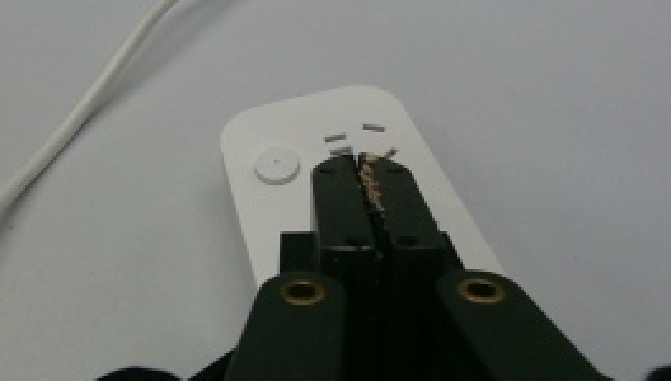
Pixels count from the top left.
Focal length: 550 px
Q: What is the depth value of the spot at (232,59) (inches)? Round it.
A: ~10 in.
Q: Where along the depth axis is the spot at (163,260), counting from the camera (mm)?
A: ~194 mm.
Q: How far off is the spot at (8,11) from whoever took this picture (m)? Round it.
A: ~0.29 m.
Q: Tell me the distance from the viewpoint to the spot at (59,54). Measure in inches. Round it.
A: ~11 in.
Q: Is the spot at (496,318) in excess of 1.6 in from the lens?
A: Yes.
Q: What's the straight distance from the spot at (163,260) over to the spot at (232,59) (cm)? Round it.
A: ~11 cm.
